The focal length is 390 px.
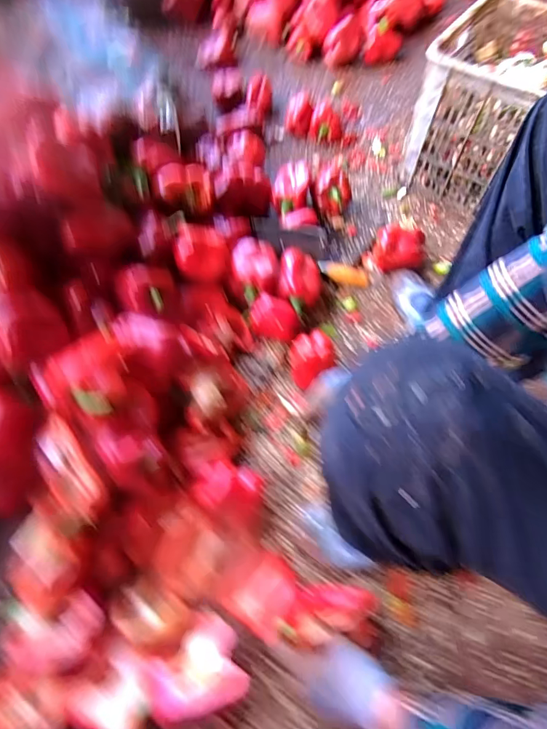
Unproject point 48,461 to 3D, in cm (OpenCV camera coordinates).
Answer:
(-30.3, 12.8, 55.2)

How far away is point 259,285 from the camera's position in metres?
0.725

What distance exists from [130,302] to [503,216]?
1.886ft

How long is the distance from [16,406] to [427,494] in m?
0.552

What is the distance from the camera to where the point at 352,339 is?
2.508 feet

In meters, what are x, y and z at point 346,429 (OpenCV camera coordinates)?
(0.041, 0.035, 0.224)

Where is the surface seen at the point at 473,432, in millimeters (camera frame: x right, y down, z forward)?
(98, 32, 193)

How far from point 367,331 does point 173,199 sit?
0.444 meters

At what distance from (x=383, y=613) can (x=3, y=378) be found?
65.3 centimetres

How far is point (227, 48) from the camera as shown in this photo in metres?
1.233

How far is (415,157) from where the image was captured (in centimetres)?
86.3

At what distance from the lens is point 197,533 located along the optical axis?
1.900 feet

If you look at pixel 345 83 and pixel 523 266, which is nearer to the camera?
pixel 523 266

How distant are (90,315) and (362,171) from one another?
2.530ft

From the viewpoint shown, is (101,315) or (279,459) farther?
(279,459)

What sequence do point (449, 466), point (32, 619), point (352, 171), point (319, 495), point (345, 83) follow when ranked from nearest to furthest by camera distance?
point (449, 466)
point (32, 619)
point (319, 495)
point (352, 171)
point (345, 83)

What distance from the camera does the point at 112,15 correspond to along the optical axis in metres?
0.775

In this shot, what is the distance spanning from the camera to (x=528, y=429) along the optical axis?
8.23 inches

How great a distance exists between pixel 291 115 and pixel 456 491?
3.590 ft

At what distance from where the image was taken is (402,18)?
1.195 m

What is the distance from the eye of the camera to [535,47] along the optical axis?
831 mm

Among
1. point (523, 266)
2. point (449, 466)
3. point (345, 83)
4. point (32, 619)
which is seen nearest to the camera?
point (449, 466)
